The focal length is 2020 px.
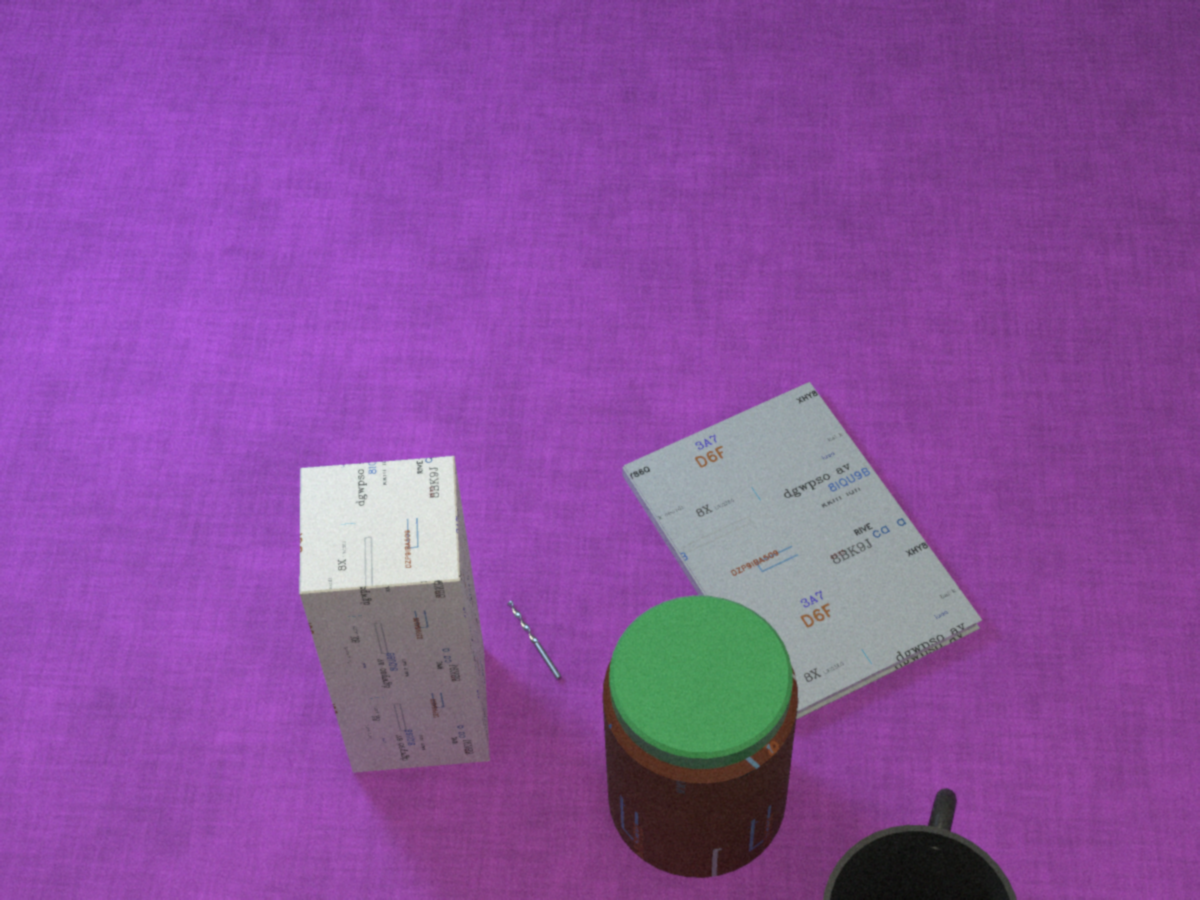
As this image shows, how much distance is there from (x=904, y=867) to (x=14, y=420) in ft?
1.870

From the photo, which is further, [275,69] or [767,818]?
[275,69]

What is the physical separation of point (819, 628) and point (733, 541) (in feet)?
0.228

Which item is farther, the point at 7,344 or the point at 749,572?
the point at 7,344

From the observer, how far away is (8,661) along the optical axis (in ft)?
3.528

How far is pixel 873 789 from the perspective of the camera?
3.350 feet

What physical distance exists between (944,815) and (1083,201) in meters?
0.469

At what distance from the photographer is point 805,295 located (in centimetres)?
120.0

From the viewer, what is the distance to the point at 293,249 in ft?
4.036

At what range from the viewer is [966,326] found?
1184mm

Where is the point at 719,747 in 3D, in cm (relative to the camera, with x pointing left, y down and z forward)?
(-5.2, 13.1, 88.8)

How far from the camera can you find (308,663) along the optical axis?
3.510 ft

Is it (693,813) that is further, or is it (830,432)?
(830,432)

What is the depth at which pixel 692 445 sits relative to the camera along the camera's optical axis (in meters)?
1.130

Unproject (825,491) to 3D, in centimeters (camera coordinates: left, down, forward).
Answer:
(-12.4, 2.3, 111.0)

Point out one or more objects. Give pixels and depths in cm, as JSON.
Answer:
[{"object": "box", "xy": [395, 611], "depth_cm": 90.1}, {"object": "book", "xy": [803, 543], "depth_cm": 109.2}]

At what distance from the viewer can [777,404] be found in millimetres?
1144

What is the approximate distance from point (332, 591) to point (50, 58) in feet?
1.966
